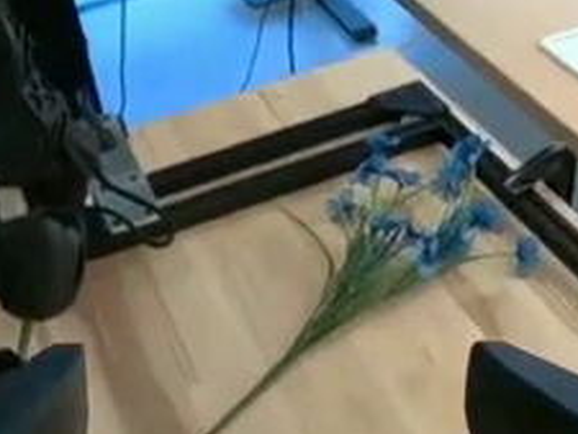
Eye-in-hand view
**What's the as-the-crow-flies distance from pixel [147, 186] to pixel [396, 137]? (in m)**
0.245 m.

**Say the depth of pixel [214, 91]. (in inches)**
98.0 in.

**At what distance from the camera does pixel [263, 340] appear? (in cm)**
66.1 cm.

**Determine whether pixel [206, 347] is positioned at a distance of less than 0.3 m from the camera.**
No.

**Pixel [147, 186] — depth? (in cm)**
77.7 cm.

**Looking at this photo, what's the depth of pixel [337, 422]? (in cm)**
59.8 cm.

